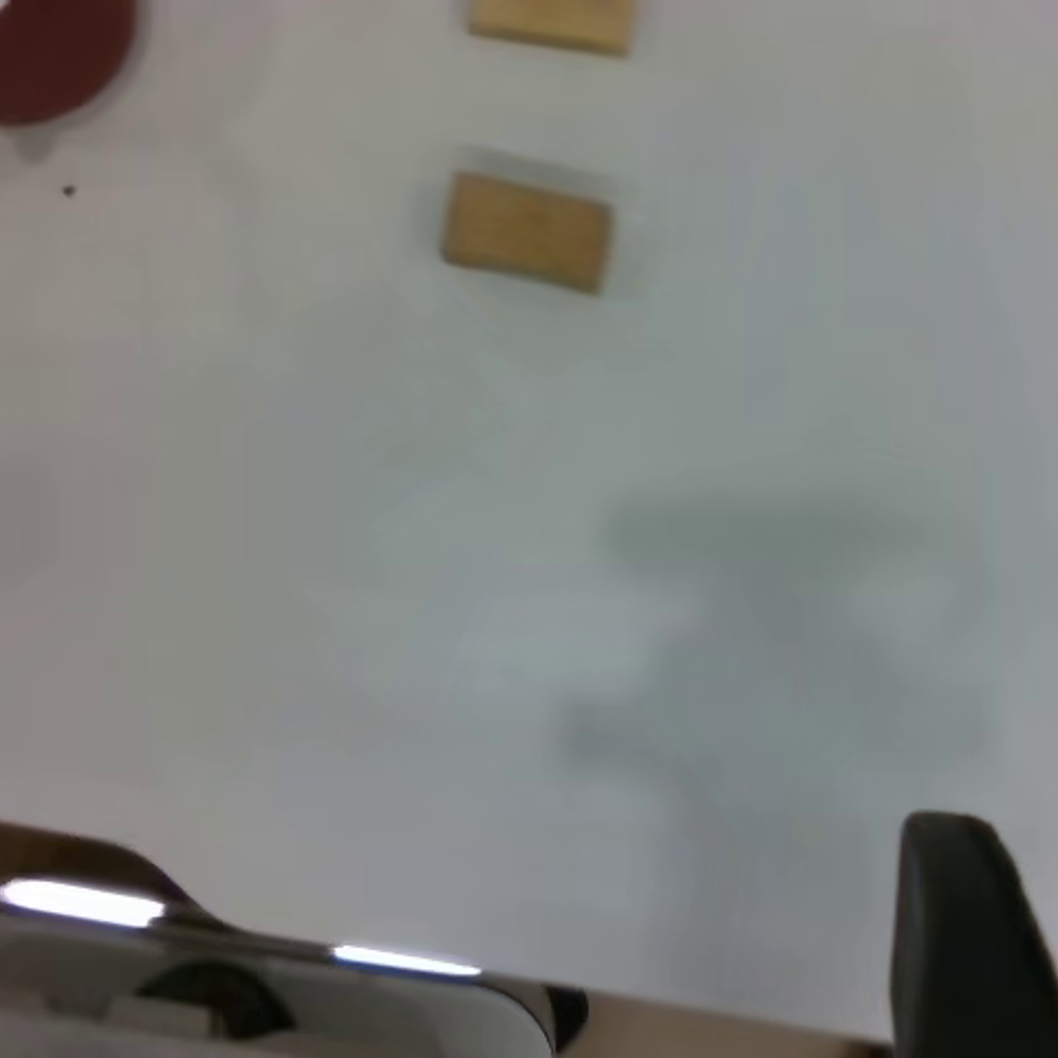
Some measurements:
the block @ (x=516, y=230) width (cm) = 3.2
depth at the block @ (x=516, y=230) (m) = 0.503
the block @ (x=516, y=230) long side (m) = 0.061
